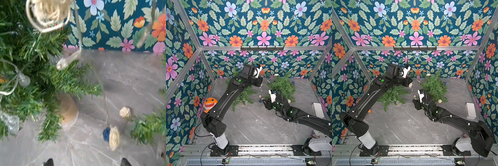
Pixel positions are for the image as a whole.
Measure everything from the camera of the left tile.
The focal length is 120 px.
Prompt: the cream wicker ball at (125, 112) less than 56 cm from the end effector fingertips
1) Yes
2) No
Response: 1)

